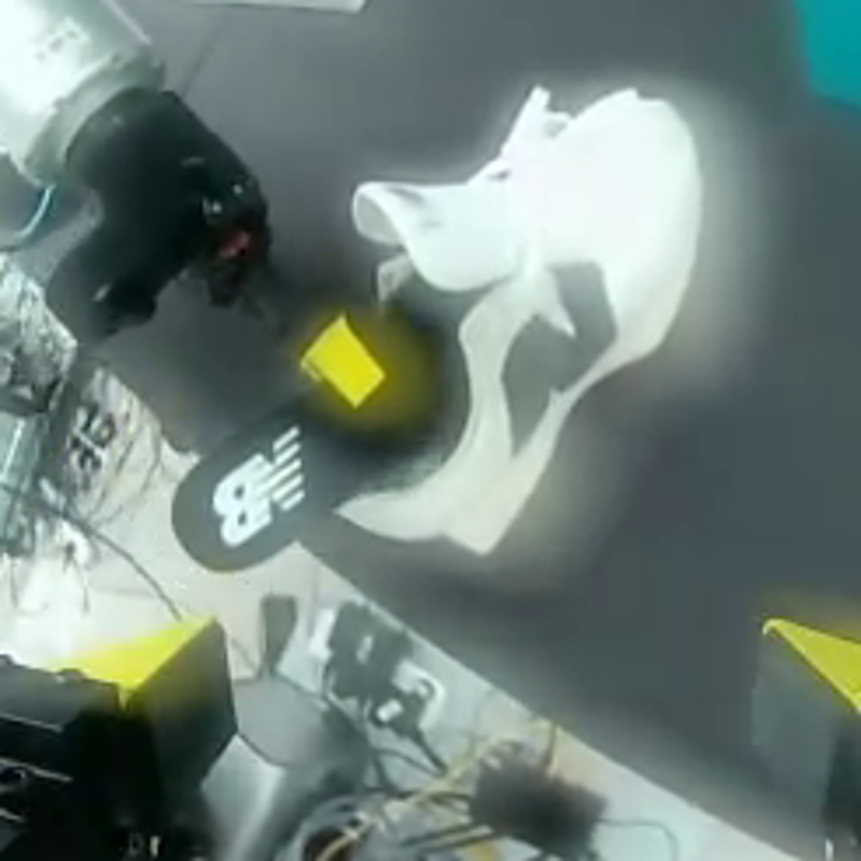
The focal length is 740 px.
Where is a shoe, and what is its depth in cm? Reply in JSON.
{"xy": [561, 250], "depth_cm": 36.7}
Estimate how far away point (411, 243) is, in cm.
30.6
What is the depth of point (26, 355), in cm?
190.9
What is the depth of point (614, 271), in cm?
38.0
